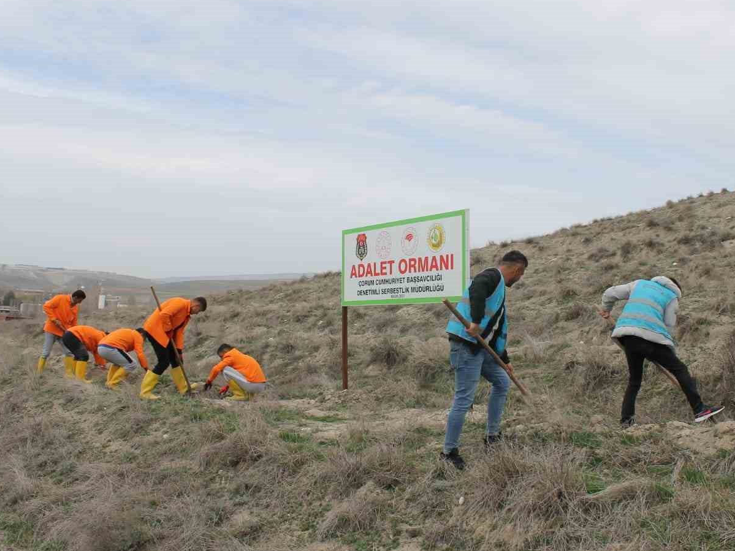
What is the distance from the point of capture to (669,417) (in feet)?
22.9

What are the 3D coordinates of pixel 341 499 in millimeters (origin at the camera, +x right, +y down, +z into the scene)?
(-191, 1708, 5581)

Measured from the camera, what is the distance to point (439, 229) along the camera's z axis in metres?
8.48

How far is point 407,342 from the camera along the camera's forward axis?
11.8 metres

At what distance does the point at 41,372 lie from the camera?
12.3 meters

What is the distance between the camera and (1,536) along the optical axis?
639 cm

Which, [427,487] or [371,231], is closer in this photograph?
[427,487]

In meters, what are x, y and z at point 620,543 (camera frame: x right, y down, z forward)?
(1.40, 1.48, 3.93)

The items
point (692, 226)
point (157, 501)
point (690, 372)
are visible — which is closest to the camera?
point (157, 501)

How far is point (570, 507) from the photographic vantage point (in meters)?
4.39

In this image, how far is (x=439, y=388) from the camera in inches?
372

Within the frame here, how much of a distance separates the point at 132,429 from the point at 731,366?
643cm

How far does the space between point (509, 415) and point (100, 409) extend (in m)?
5.30

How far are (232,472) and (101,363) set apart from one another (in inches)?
213

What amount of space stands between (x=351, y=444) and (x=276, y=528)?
115cm

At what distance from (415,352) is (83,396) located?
4.58 meters

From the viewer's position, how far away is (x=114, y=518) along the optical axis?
18.6 feet

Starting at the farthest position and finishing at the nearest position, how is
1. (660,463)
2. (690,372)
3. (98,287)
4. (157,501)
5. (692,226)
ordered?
(98,287) > (692,226) > (690,372) > (157,501) > (660,463)

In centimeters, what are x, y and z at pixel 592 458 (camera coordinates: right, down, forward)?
(162, 132, 515)

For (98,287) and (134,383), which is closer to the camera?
(134,383)

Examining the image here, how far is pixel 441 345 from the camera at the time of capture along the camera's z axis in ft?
35.7

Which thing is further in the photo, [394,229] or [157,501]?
[394,229]

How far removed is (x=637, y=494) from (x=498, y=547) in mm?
916
